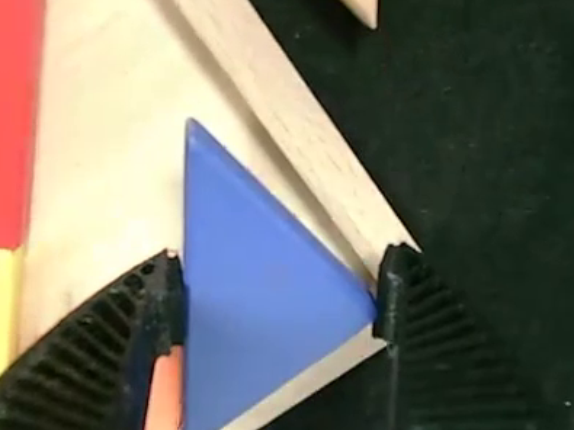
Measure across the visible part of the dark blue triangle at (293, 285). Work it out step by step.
Actual size ≈ 3.4 cm
Endpoints: (184, 285), (364, 286)
Size in the image = sqrt((364 - 184)^2 + (286 - 285)^2) = 180 px
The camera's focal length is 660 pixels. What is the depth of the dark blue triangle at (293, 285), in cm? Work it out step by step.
Distance from the camera = focal length * actual size / size in the image = 660 * 3.4 / 180 = 12.5 cm
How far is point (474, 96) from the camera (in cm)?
13.1
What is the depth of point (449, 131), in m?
0.133
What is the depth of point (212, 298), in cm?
12.2
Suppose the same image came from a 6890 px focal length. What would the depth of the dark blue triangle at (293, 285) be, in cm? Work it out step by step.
Distance from the camera = focal length * actual size / size in the image = 6890 * 3.4 / 180 = 130.1 cm
